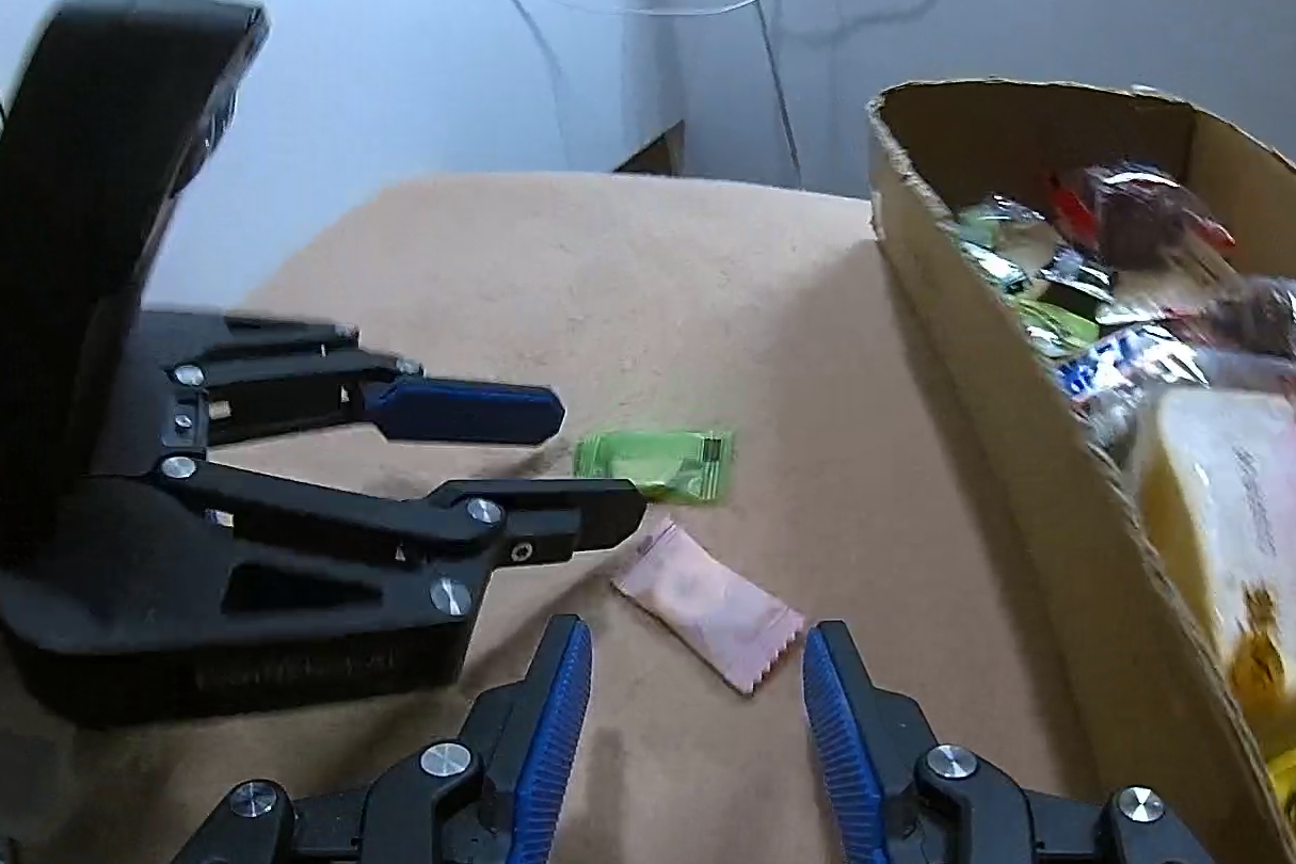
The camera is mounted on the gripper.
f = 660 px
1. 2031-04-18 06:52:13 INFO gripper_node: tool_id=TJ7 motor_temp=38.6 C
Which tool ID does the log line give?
The log line gives the tool ID as TJ7.
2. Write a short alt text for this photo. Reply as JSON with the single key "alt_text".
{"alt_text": "Two black robot grippers over a tan surface with small wrapped items, next to an open cardboard box of packaged goods"}
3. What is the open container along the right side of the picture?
A cardboard box
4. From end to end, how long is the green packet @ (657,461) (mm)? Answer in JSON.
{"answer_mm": 47}
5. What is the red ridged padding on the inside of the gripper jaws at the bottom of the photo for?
The padding is blue, not red; probably for grip.
